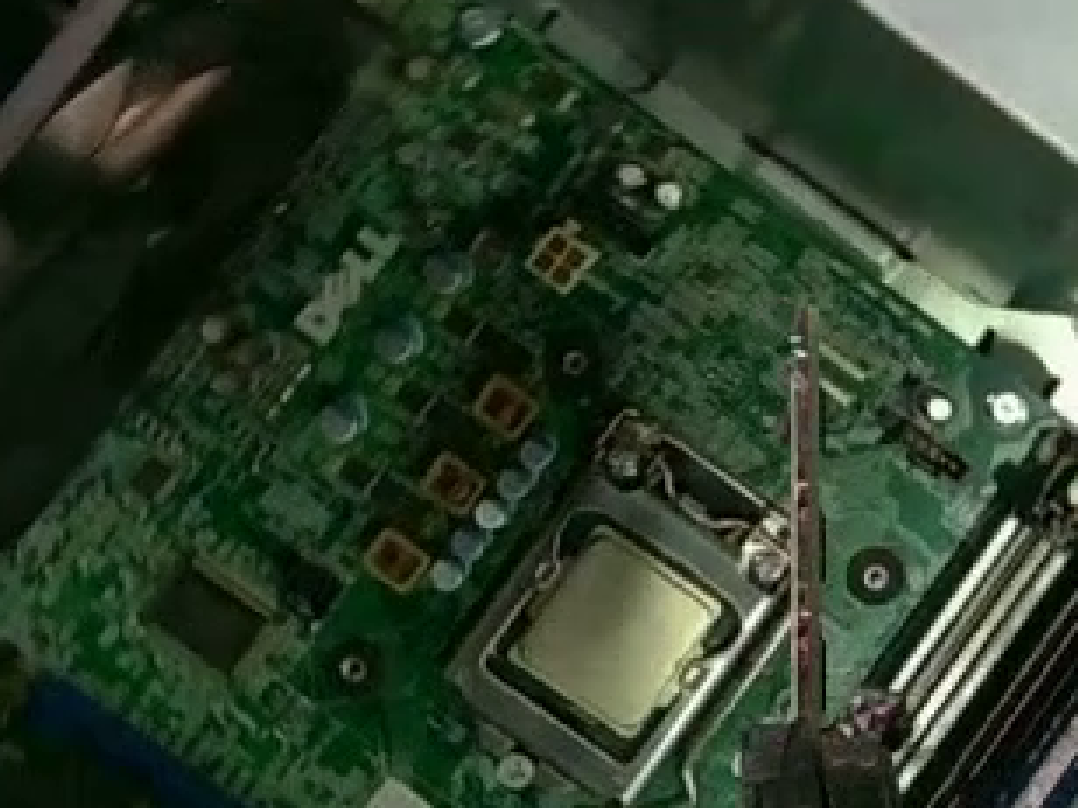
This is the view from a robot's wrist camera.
(1) To get to the green motherboard @ (x=180, y=725) in this view, which way must the CPU socket slide, left or right? Format: JSON
Solution: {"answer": "left"}
(2) Is the CPU socket small enough across to fit between gripper fingers set to 2 centimetres? Format: JSON
Solution: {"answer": false}
